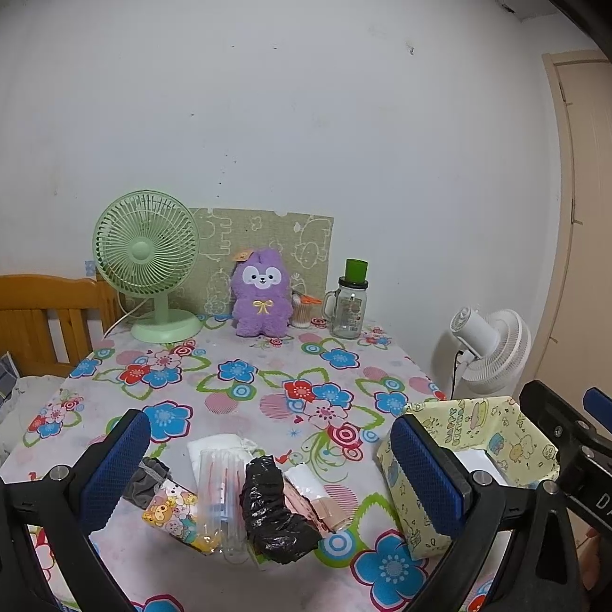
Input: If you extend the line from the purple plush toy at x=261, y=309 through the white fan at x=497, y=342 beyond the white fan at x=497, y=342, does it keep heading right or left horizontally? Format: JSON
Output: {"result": "right"}
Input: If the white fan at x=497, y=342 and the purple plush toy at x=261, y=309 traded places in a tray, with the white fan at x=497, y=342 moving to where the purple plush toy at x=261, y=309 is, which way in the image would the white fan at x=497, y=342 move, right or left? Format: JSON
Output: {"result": "left"}
